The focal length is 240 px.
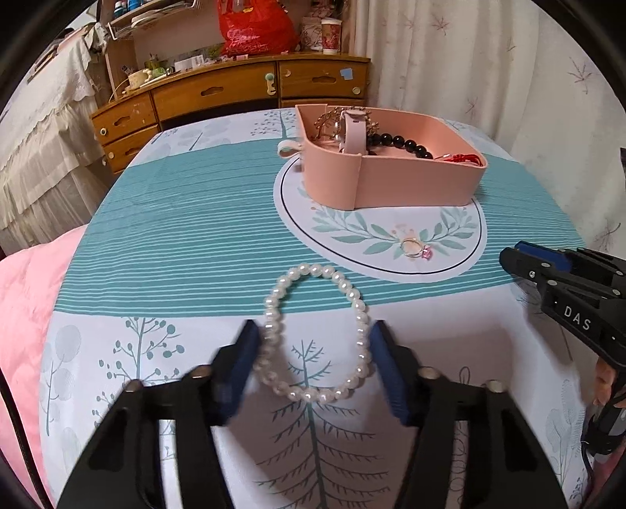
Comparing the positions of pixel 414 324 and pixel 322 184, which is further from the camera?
pixel 322 184

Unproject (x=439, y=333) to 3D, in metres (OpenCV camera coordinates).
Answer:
(0.075, 0.040, 0.124)

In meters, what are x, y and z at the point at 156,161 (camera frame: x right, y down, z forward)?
(-0.211, -0.141, 0.255)

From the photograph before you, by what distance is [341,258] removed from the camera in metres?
0.157

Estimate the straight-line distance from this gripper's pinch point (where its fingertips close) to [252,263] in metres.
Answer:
0.058

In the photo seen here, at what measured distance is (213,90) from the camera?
659 millimetres

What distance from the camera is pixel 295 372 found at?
0.114m

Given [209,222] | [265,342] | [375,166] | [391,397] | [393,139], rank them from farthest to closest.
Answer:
[393,139] > [209,222] > [375,166] > [265,342] > [391,397]

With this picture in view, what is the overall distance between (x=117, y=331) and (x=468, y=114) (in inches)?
28.56

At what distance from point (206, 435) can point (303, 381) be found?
2.72 inches

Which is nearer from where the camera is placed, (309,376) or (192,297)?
(309,376)

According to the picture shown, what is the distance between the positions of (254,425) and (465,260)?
17.8 cm

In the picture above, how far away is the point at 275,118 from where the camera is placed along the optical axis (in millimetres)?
319

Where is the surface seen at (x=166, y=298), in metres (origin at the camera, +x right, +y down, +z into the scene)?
(-0.097, 0.022, 0.138)

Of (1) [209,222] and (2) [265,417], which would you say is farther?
(1) [209,222]

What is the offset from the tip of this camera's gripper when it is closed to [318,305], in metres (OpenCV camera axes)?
(0.004, -0.012, 0.006)

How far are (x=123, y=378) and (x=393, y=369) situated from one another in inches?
6.03

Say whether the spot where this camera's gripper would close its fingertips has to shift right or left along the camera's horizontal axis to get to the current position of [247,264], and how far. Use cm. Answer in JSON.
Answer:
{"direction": "left", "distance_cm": 4.2}

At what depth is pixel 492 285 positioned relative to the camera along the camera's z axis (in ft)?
0.469

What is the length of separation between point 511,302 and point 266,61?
938 millimetres

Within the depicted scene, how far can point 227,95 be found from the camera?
689 millimetres

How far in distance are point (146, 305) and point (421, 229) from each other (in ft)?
0.689

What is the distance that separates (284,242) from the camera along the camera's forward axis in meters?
0.165

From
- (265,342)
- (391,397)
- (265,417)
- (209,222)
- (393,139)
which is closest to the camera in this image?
(391,397)

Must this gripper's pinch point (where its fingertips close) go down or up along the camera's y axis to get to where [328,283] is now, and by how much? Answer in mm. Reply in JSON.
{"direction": "up", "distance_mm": 24}

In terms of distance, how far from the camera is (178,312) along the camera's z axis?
0.133 metres

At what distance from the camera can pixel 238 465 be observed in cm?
8.3
